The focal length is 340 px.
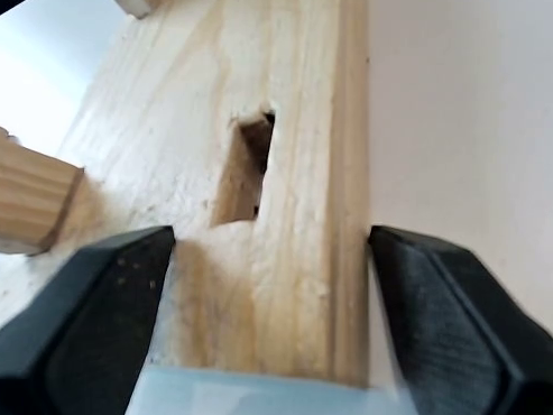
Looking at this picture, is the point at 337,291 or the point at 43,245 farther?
the point at 43,245

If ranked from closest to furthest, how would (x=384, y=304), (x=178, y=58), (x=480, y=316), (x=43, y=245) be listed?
(x=480, y=316) < (x=384, y=304) < (x=43, y=245) < (x=178, y=58)

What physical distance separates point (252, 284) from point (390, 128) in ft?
0.208

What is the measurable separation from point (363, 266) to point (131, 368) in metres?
0.059

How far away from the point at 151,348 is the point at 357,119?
86 mm

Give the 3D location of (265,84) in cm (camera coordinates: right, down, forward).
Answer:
(-0.4, -3.9, 11.1)

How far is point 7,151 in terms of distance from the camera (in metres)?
0.113

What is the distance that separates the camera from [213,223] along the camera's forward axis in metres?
0.095

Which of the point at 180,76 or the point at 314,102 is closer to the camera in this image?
the point at 314,102

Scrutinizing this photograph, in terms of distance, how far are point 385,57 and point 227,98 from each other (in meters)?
0.055

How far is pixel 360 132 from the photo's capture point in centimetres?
10.4

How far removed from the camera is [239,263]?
0.085m

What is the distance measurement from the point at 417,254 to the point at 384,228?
16 mm

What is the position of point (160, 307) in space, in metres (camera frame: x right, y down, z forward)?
(-0.030, 0.026, 0.087)

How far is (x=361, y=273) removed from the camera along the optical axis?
8.5 centimetres

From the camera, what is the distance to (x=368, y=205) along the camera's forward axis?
0.096m

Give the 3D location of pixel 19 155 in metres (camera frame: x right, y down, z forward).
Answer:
(-0.088, -0.018, 0.114)

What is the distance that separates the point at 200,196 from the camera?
0.331ft

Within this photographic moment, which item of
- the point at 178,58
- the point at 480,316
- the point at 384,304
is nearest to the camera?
the point at 480,316

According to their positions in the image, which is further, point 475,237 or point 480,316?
point 475,237

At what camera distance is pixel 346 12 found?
0.117 m

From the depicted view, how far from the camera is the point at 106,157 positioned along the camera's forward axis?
0.127m
